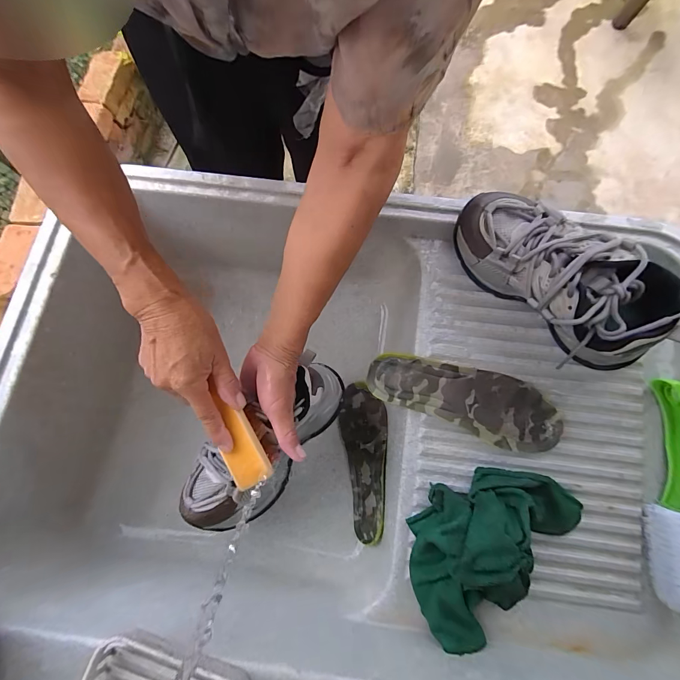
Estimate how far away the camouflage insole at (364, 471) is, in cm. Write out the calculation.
Edge pixels: (362, 382), (362, 543)
True size ≈ 23.8 cm
Apparent size = 543 - 382 = 161 px
Focal length ≈ 340 px
Distance = focal length * true size / apparent size = 340 * 23.8 / 161 = 50.3 cm
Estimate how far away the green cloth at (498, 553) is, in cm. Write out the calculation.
Edge pixels: (556, 481), (437, 640)
True size ≈ 20.1 cm
Apparent size = sqrt((556 - 437)^2 + (640 - 481)^2) = 199 px
Distance = focal length * true size / apparent size = 340 * 20.1 / 199 = 34.3 cm
